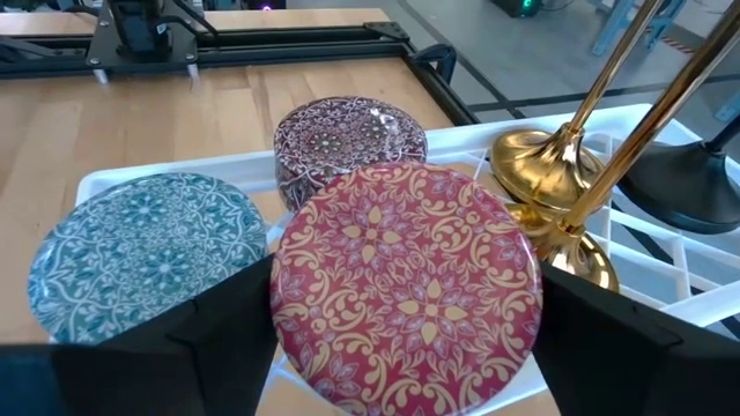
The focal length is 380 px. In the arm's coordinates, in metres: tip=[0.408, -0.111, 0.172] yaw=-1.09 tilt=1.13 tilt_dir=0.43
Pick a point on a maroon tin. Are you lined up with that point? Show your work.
Maroon tin: at (346, 132)
Spot straight below the gripper: (405, 270)
Offset right in the image: about -0.020 m
Offset up in the image: about 0.060 m
Image right, in the arm's axes = (cos(yaw), sin(yaw)) = (cos(-1.09), sin(-1.09)) = (0.462, -0.887)
Image up, in the arm's axes = (-sin(yaw), cos(yaw)) = (0.887, 0.462)
Move = offset right * image right + offset up * image up = -0.020 * (0.462, -0.887) + 0.060 * (0.887, 0.462) = (0.044, 0.045) m
New position = tip + move = (0.408, -0.111) + (0.044, 0.045) = (0.452, -0.066) m
Distance to move = sqrt(0.044^2 + 0.045^2) = 0.063 m
Lined up (within 0.02 m)? 0.063 >= 0.02, so no
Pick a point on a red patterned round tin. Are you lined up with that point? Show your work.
Red patterned round tin: at (404, 283)
Spot straight below the gripper: (405, 270)
Offset right in the image: about -0.005 m
Offset up in the image: about -0.018 m
Image right, in the arm's axes = (cos(yaw), sin(yaw)) = (cos(-1.09), sin(-1.09)) = (0.462, -0.887)
Image up, in the arm's axes = (-sin(yaw), cos(yaw)) = (0.887, 0.462)
Move = offset right * image right + offset up * image up = -0.005 * (0.462, -0.887) + (-0.018) * (0.887, 0.462) = (-0.018, -0.004) m
New position = tip + move = (0.408, -0.111) + (-0.018, -0.004) = (0.390, -0.115) m
Distance to move = sqrt((-0.018)^2 + (-0.004)^2) = 0.018 m
Lined up (within 0.02 m)? 0.018 < 0.02, so yes
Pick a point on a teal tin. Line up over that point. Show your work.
Teal tin: at (146, 250)
Spot straight below the gripper: (405, 270)
Offset right in the image: about -0.073 m
Offset up in the image: about 0.000 m
Image right, in the arm's axes = (cos(yaw), sin(yaw)) = (cos(-1.09), sin(-1.09)) = (0.462, -0.887)
Image up, in the arm's axes = (-sin(yaw), cos(yaw)) = (0.887, 0.462)
Move = offset right * image right + offset up * image up = -0.073 * (0.462, -0.887) + 0.000 * (0.887, 0.462) = (-0.034, 0.065) m
New position = tip + move = (0.408, -0.111) + (-0.034, 0.065) = (0.374, -0.046) m
Distance to move = sqrt((-0.034)^2 + 0.065^2) = 0.073 m
Lined up already (within 0.02 m)? 0.073 >= 0.02, so no
